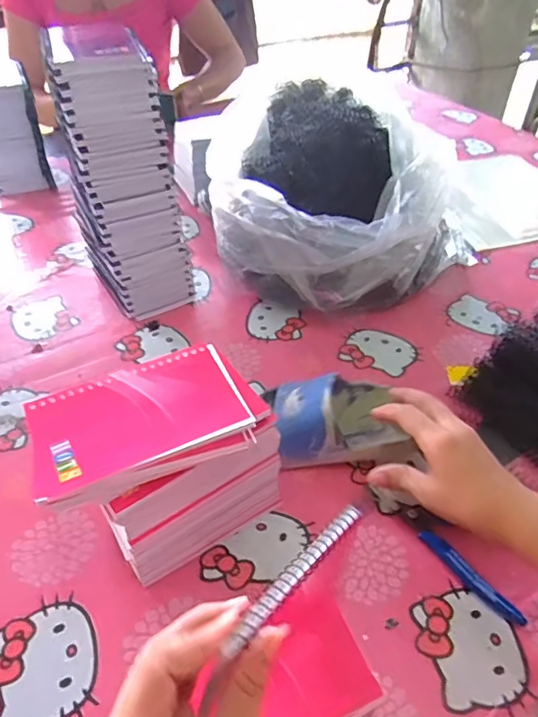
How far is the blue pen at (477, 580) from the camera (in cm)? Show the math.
Edges: (421, 531), (521, 626)
Real size across the line of sight ≈ 10.8 cm
Size in pixels = √((521 - 421)² + (626 - 531)²) = 138 px
Focal length ≈ 530 px
Depth = focal length × real size / size in pixels = 530 × 10.8 / 138 = 41.5 cm
